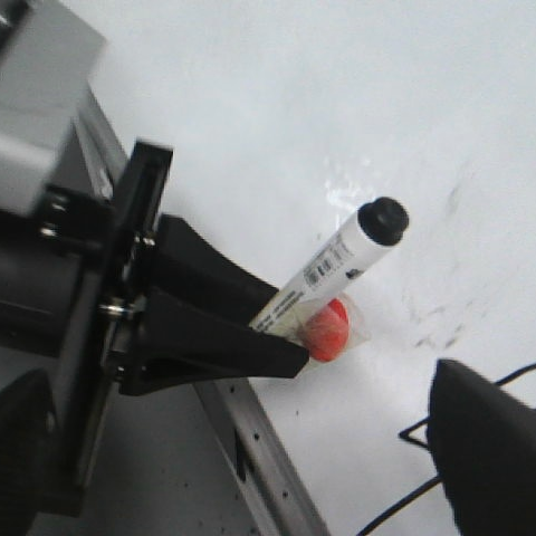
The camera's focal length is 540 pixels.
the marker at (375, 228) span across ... 1.5 cm.
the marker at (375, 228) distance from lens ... 15.9 cm.
